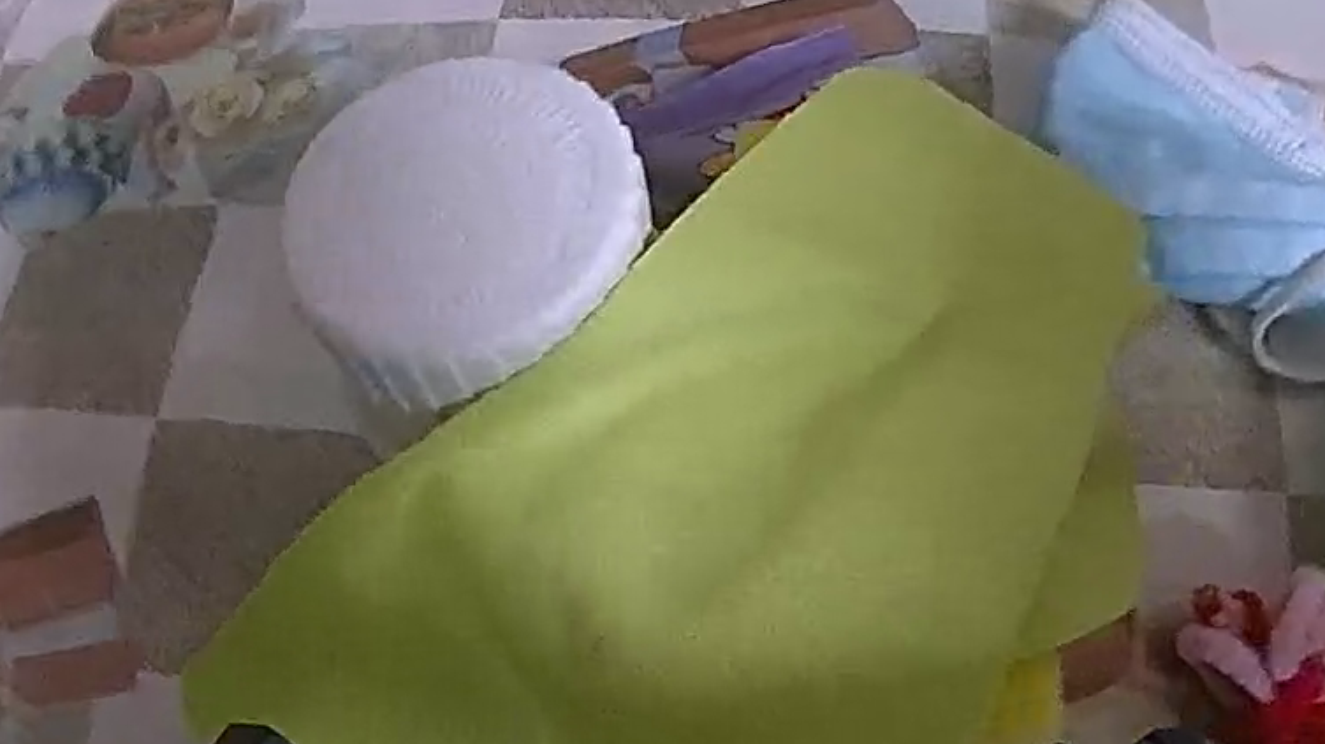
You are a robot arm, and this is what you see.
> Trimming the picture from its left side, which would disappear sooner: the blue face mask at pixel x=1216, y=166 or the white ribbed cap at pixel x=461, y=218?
the white ribbed cap
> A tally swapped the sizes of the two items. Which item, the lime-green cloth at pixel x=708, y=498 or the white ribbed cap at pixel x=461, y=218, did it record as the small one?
the lime-green cloth
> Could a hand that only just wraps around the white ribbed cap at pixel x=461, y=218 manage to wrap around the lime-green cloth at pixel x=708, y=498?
no
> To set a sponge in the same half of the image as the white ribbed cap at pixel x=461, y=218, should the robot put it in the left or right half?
left
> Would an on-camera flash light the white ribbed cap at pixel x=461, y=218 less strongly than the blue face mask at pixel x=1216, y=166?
no
